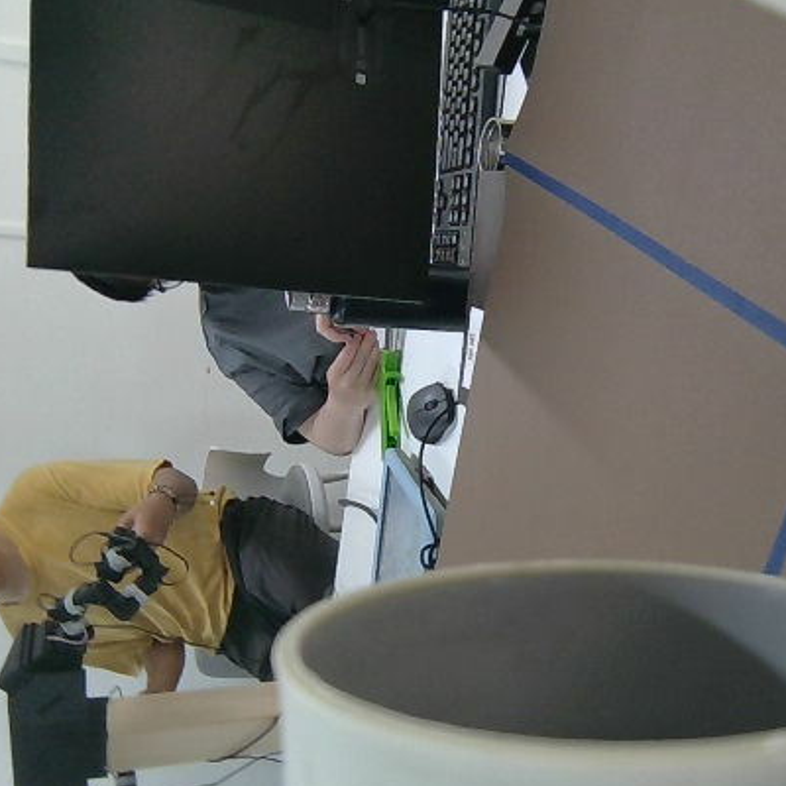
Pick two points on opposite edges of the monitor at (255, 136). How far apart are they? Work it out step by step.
Real span ≈ 31.4 cm
Edges: (27, 132), (434, 140)
Span in pixels = √((434 - 27)² + (140 - 132)²) = 407 px
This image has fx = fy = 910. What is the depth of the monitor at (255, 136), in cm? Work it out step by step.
Depth = focal length × real span / span in pixels = 910 × 31.4 / 407 = 70.2 cm
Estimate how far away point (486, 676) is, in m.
0.146
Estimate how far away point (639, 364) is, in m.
0.549
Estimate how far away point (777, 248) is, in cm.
43.8
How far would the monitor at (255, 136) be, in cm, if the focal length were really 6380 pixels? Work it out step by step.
Depth = focal length × real span / span in pixels = 6380 × 31.4 / 407 = 492.2 cm
